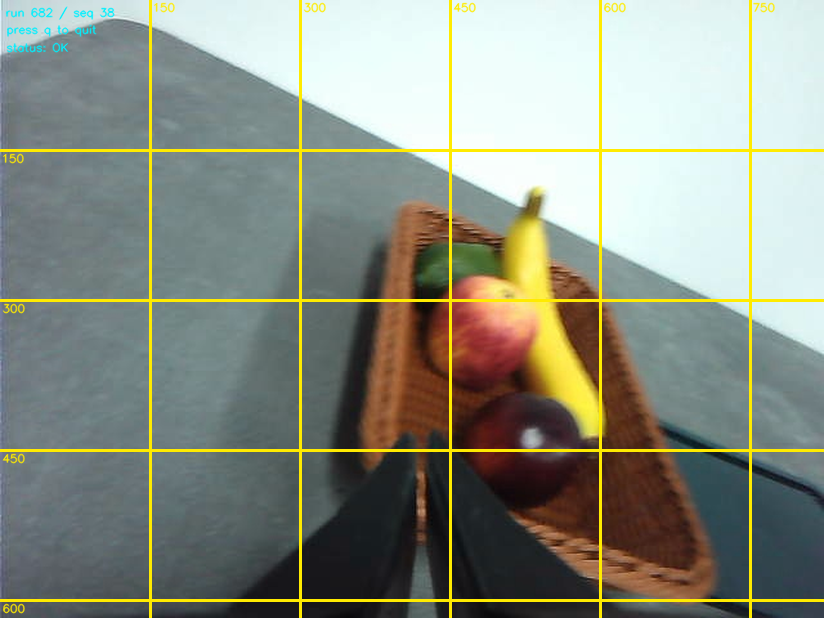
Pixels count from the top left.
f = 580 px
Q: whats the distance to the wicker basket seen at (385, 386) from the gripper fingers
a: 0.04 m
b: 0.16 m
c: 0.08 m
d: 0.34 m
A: b
